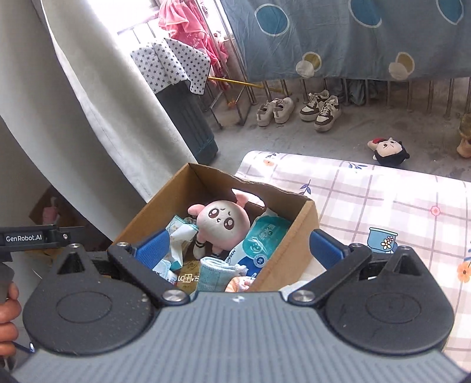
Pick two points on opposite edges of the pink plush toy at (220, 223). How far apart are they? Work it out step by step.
Real span ≈ 9.0 cm
Endpoints: (215, 201), (226, 250)
Span in the image = √((226 − 215)² + (250 − 201)²) = 50 px
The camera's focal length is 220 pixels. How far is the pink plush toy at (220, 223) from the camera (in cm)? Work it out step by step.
Distance = focal length × real span / span in the image = 220 × 9.0 / 50 = 39.6 cm
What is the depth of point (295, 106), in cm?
147.8
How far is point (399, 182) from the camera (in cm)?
34.9
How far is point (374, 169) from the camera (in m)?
0.40
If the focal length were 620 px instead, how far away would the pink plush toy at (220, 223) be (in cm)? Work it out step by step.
Distance = focal length × real span / span in the image = 620 × 9.0 / 50 = 111.6 cm
